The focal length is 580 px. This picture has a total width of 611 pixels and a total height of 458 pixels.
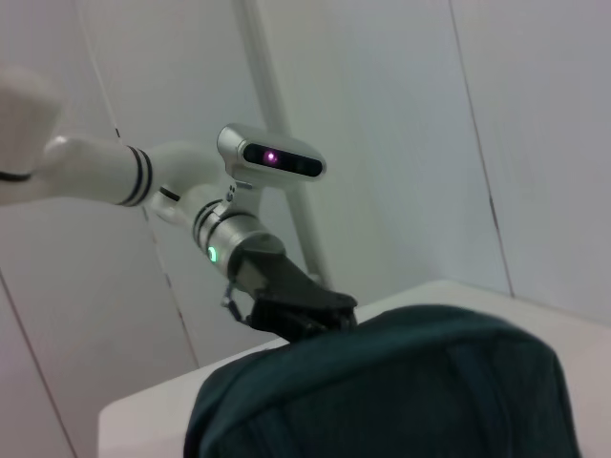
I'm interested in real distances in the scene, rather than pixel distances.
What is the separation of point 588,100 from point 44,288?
3.519 ft

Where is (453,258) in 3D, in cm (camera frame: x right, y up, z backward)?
(20.9, -4.1, -85.2)

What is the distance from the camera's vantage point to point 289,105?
3.855ft

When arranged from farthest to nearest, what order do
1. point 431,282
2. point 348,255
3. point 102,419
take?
point 348,255 → point 431,282 → point 102,419

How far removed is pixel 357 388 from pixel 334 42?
2.409ft

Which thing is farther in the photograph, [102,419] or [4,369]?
[4,369]

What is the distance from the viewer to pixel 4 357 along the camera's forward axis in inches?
49.83

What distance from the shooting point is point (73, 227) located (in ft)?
3.899

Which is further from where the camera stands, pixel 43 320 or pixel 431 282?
pixel 43 320

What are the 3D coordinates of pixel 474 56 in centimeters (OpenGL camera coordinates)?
(18.5, 19.8, -66.4)

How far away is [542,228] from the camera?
0.662 m

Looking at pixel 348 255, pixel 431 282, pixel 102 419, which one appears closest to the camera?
pixel 102 419

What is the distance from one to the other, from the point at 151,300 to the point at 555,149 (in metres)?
0.927

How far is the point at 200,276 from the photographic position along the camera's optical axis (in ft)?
4.122

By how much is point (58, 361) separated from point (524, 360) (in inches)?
45.22

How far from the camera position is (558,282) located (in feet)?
2.247

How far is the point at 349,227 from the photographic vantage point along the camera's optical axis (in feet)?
3.671

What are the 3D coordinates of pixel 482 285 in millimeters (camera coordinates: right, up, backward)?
(243, -79, -828)

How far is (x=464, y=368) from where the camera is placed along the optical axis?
32.8cm

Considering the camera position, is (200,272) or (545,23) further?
(200,272)

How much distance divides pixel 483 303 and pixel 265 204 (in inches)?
23.12

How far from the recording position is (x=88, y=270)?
1.217m

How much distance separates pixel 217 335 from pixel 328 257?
0.314 m
